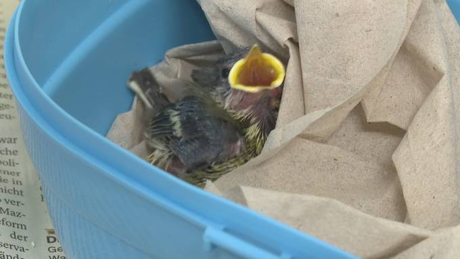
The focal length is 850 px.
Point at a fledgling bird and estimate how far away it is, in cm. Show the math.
Location: (215, 115)
Opposite edges: (149, 158), (283, 69)
Apparent span = sqrt((283 - 149)**2 + (158 - 69)**2) = 161 px
Physical span ~ 6.2 cm
Depth = focal length * physical span / apparent span = 850 * 6.2 / 161 = 32.7 cm
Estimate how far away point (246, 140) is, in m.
0.33
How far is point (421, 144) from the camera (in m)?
0.30
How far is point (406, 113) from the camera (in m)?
0.32
